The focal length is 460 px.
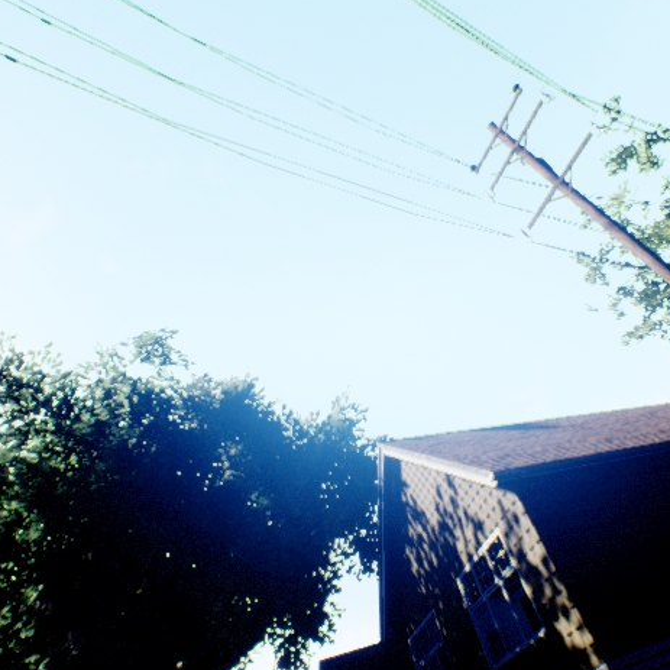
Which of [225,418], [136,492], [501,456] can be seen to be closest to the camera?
[501,456]

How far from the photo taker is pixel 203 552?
98.4 feet

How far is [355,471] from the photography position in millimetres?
31887

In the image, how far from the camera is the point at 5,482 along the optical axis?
23.6 meters

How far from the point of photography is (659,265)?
21.5 ft

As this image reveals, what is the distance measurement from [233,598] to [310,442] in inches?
587

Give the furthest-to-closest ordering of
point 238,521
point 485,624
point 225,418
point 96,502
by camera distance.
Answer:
1. point 225,418
2. point 238,521
3. point 96,502
4. point 485,624

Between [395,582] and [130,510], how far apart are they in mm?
17629

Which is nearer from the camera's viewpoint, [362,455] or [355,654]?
[355,654]

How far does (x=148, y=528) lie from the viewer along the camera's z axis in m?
28.7

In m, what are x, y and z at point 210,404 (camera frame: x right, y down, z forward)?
(-7.51, 4.27, 29.81)

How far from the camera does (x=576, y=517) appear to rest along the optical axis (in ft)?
30.5

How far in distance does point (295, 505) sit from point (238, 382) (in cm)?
908

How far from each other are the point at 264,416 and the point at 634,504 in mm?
25644

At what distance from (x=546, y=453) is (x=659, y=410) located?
10499 millimetres

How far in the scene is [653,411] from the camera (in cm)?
1725

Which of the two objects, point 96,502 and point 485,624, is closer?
point 485,624

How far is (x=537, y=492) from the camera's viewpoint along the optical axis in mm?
9585

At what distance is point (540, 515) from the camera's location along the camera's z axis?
362 inches

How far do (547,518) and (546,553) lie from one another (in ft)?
2.41

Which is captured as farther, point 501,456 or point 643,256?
point 501,456

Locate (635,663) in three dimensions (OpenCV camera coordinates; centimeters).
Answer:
(504, 548, 745)

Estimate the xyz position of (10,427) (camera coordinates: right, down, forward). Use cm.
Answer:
(-1706, 489, 2687)
